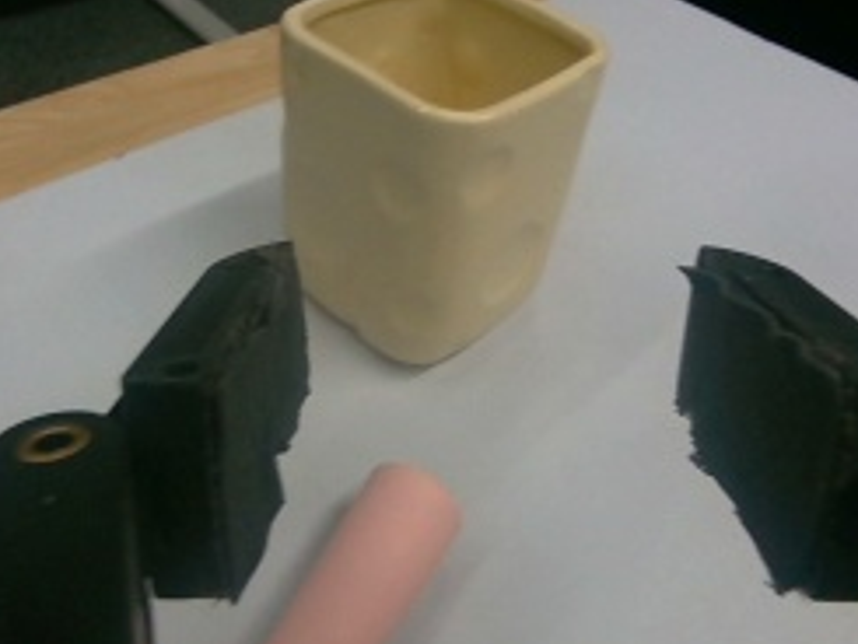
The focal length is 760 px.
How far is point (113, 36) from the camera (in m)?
1.648
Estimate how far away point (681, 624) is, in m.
0.221
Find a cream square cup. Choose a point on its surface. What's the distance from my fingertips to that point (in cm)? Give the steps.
Where the fingertips would meet: pixel (488, 327), depth ~ 11.4 cm
Cream square cup: pixel (443, 75), depth ~ 28.3 cm
Ahead = object depth - fingertip depth = 28.3 - 11.4 = 16.9 cm
Right of the fingertips ~ -0.3 cm
Down from the fingertips ~ -8.3 cm
Total distance = sqrt(ahead**2 + right**2 + down**2) = sqrt(16.9**2 + (-0.3)**2 + (-8.3)**2) = 18.8 cm
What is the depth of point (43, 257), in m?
0.297
